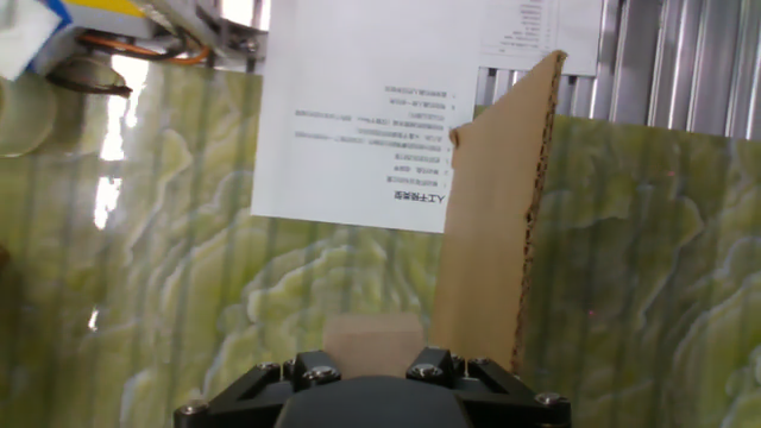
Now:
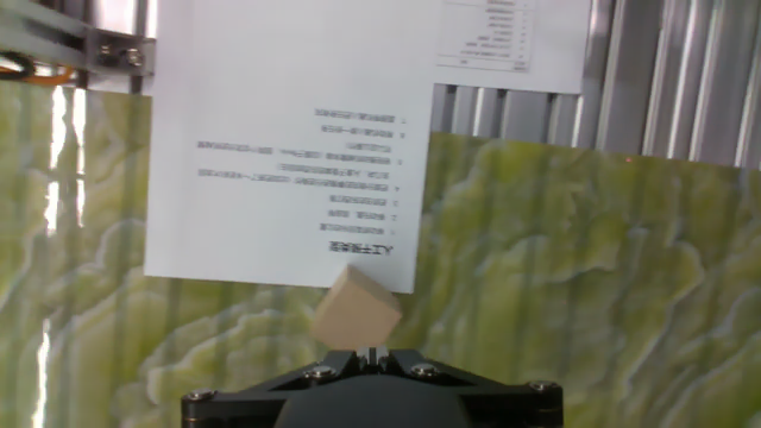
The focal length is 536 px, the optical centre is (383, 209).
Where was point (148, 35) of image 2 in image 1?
[262, 28]
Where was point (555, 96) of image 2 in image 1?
[575, 79]
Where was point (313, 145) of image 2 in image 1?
[383, 114]
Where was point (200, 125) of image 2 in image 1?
[298, 98]
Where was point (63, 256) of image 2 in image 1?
[188, 198]
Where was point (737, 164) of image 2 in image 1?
[727, 134]
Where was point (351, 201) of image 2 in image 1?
[412, 159]
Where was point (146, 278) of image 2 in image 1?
[252, 217]
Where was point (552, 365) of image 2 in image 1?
[578, 298]
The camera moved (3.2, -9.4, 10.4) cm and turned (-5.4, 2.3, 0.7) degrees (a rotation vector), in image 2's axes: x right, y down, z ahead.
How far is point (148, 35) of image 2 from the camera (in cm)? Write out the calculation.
Same point in image 1: (262, 28)
Lens distortion: small
Without the rotation = (262, 28) rotated by (5.4, -2.3, -0.7) degrees = (231, -31)
Parallax in x = 231 − 148 = 83 px
Pixels from centre = 231 − 383 = -152 px
Depth = (focal length × move right − pixels from centre × move ahead) / parallax = (536 × 3.2 − (-152) × 10.4) / 83 = (1715.2 − (-1580.8)) / 83 = 3296 / 83 = 39.7 cm
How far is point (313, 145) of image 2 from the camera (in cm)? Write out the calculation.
Same point in image 1: (383, 114)
Lens distortion: small
Without the rotation = (383, 114) rotated by (5.4, -2.3, -0.7) degrees = (360, 61)
Parallax in y = 61 − 145 = -84 px
Pixels from centre = 61 − 209 = -148 px
Depth = (focal length × move down − pixels from centre × move ahead) / parallax = (536 × (-9.4) − (-148) × 10.4) / (-84) = (-5038.4 − (-1539.2)) / (-84) = -3499.2 / (-84) = 41.7 cm
